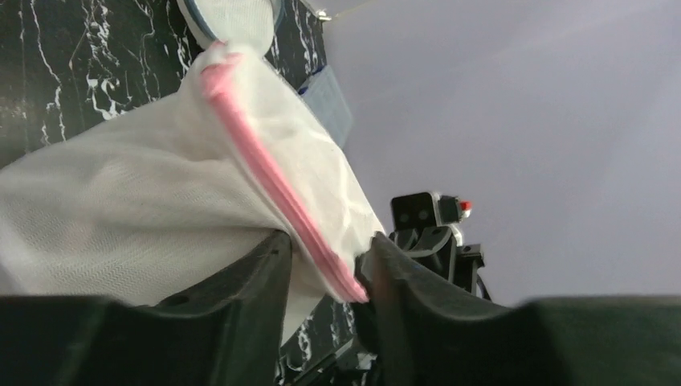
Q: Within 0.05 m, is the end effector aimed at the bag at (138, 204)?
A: no
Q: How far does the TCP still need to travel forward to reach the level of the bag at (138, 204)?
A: 6 mm from the fingertips.
